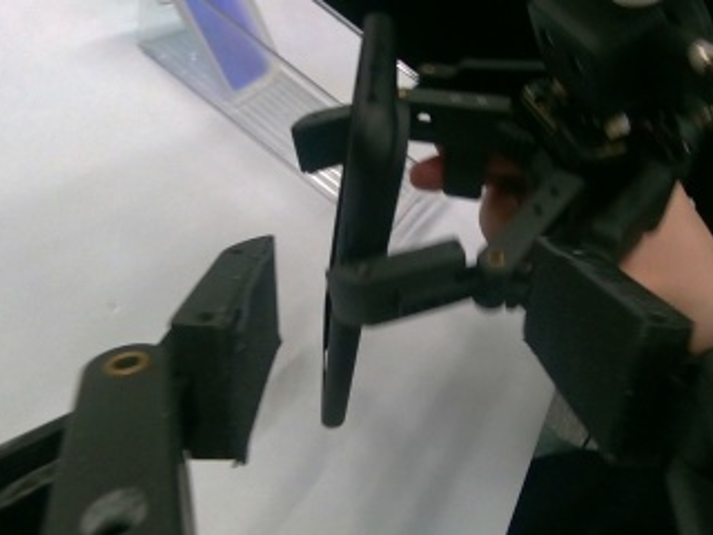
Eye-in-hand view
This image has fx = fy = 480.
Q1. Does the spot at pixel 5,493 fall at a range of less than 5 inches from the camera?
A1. yep

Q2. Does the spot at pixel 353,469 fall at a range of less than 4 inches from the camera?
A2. nope

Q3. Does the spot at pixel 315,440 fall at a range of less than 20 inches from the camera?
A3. yep

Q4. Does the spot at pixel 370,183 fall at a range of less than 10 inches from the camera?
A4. yep

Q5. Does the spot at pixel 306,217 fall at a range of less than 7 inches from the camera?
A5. nope

